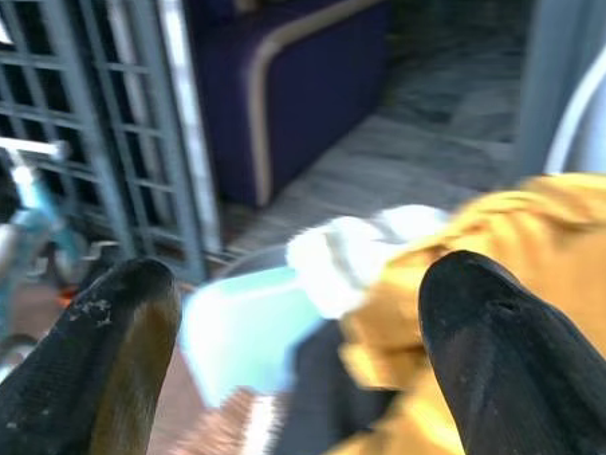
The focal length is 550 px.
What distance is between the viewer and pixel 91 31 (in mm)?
931

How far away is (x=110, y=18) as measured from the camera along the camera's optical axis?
0.938 meters

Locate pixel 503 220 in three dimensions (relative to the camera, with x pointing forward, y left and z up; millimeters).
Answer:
(234, -85, 3)

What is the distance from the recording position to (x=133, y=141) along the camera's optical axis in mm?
1040

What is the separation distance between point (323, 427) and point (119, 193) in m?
0.931

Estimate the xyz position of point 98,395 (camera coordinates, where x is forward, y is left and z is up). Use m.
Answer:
(0.060, 0.024, -0.019)

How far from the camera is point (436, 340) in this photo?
3.77 inches

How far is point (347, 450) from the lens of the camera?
0.568 ft

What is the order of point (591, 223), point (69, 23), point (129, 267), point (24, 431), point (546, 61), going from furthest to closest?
point (69, 23) > point (546, 61) > point (591, 223) > point (129, 267) > point (24, 431)

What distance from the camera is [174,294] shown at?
0.098 meters

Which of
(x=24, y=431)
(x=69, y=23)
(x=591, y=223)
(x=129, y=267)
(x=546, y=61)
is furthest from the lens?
(x=69, y=23)

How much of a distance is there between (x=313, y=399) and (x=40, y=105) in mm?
1016

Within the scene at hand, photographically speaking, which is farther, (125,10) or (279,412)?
(125,10)

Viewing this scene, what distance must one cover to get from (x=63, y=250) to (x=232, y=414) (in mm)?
906

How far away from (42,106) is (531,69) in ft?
2.895

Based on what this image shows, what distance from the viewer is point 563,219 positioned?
0.758 ft

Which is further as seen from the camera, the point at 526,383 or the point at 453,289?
the point at 453,289

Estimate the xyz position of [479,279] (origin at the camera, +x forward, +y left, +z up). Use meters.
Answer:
(0.088, -0.028, -0.008)

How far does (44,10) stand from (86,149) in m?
0.256

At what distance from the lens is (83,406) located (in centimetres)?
5.8

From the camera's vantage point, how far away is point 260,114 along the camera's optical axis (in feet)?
3.907

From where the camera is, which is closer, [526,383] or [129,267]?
[526,383]

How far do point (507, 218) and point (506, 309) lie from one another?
17.0 cm
